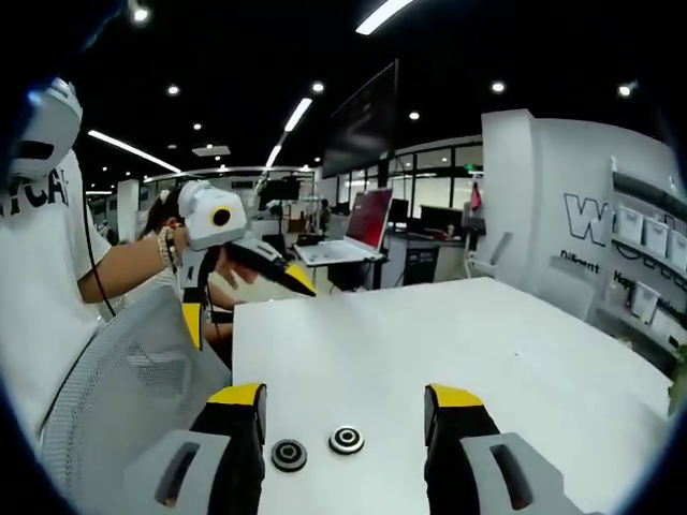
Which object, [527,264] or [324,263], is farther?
[527,264]

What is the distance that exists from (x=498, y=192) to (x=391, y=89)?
1786 mm

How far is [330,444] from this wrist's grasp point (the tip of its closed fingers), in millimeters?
179

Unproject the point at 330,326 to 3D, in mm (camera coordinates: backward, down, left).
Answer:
(-499, 122, 38)

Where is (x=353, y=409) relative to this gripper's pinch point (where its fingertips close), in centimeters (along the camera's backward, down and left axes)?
(-15.8, 13.4, -0.6)

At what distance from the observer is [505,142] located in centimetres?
153.1

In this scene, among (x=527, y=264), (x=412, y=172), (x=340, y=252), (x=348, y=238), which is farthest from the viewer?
(x=412, y=172)

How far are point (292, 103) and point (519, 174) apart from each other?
2.739 m

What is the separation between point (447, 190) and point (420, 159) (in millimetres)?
872

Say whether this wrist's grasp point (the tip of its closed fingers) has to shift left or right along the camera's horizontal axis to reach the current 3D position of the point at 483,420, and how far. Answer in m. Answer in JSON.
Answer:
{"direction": "right", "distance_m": 0.047}

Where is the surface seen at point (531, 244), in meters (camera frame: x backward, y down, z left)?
(-1.382, -0.227, -1.493)

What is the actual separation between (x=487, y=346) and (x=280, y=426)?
1.453 ft

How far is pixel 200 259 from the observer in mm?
222

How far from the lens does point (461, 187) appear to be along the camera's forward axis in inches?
108.78

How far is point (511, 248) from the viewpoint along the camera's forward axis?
1587mm

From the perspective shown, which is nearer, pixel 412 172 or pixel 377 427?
pixel 377 427

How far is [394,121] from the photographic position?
1.580 ft

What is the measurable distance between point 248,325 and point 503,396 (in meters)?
0.533

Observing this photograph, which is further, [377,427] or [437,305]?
[437,305]

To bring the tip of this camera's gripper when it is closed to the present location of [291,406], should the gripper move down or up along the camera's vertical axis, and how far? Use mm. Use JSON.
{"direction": "down", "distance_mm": 130}

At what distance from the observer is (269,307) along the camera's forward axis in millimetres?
562

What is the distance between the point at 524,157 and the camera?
1.359 m

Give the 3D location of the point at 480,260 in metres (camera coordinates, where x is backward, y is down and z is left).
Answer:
(-1.962, -0.118, -1.310)

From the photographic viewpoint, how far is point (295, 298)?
625mm

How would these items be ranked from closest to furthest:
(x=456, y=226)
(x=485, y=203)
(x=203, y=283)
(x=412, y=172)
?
(x=203, y=283) < (x=485, y=203) < (x=456, y=226) < (x=412, y=172)

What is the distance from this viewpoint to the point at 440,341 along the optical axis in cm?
44.8

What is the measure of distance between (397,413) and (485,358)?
23.9 centimetres
